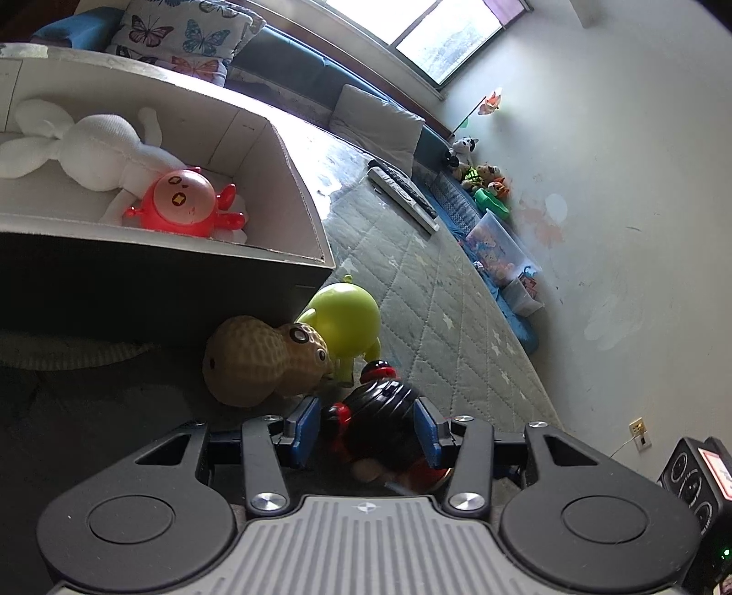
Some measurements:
Is the cardboard box at 293,202 at a shallower depth than the peanut toy at 266,362? Return a boolean. Answer: false
Is point 182,220 at a shallower depth than point 91,404? Return a boolean. Answer: false
Is point 331,473 at a shallower depth than point 535,283? Return a boolean. Answer: true
Is point 383,197 at a shallower depth than point 525,110? Return a boolean. Answer: true
So how far away from us is point 288,334 in this picture? Answer: 16.5 centimeters
Measure the cardboard box at 293,202 to the peanut toy at 266,362, straight line. Answer: 10.7 centimeters
